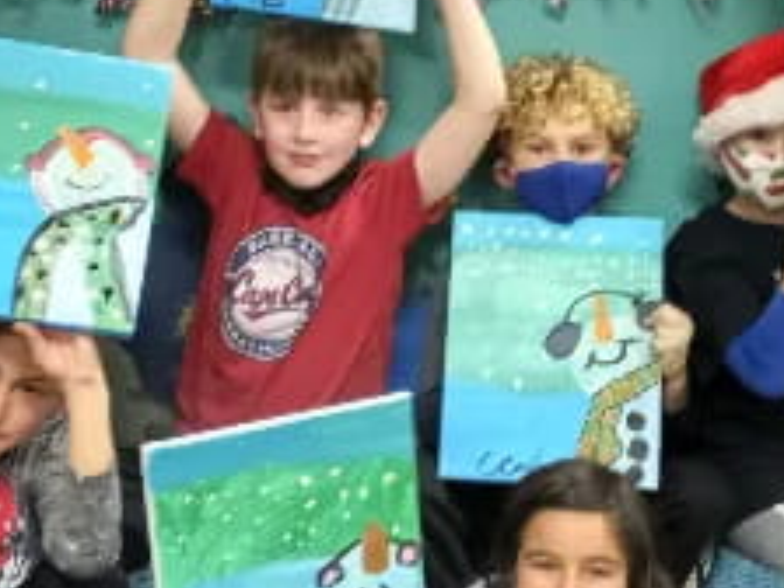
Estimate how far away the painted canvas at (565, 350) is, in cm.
238.3
